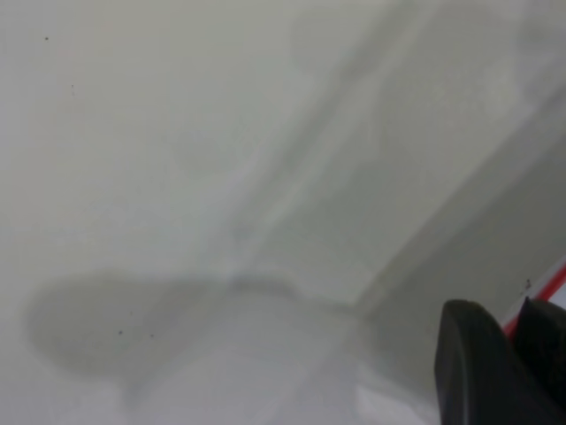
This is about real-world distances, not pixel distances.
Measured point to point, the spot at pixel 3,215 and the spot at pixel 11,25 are 7 centimetres apart.
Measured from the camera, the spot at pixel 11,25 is 19 centimetres away.
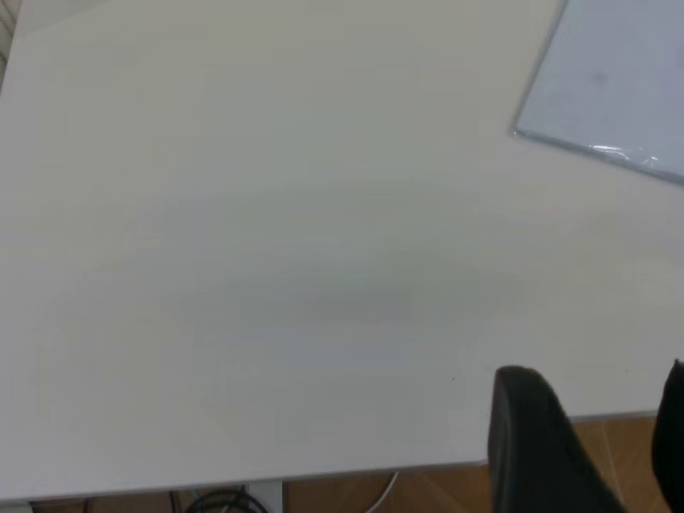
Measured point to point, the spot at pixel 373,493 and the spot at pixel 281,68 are 88 centimetres apart.
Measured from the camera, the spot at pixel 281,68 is 60 centimetres away.
